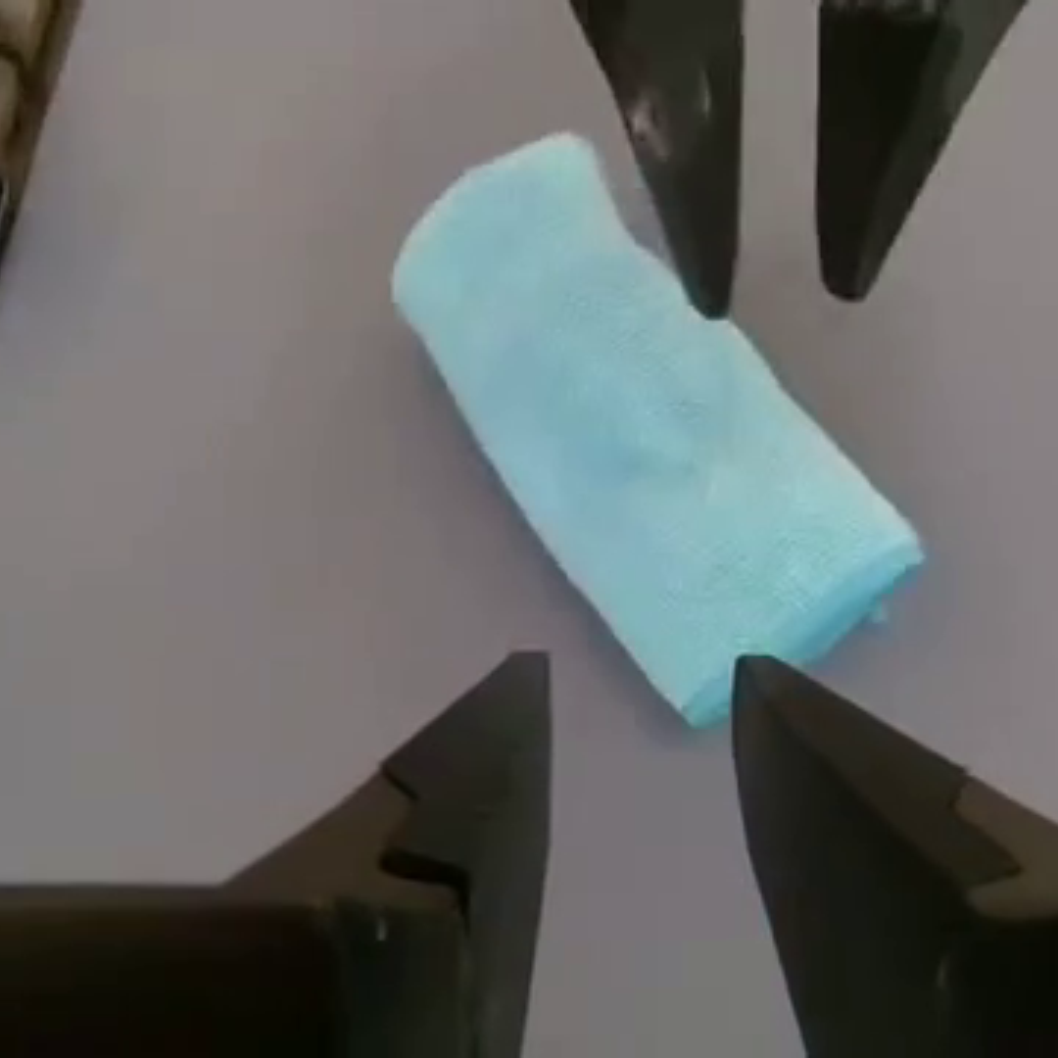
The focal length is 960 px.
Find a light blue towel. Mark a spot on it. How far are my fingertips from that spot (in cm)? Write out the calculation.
Where the fingertips would meet: pixel (638, 697), depth ≈ 10.9 cm
Light blue towel: pixel (712, 524), depth ≈ 23.5 cm
Ahead = object depth - fingertip depth = 23.5 - 10.9 = 12.6 cm
Right of the fingertips ≈ 3.0 cm
Down from the fingertips ≈ -2.1 cm
Distance = √(ahead² + right² + down²) = √(12.6² + 3.0² + (-2.1)²) = 13.1 cm
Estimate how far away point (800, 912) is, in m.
0.083
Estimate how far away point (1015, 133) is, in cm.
32.7
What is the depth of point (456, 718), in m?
0.085
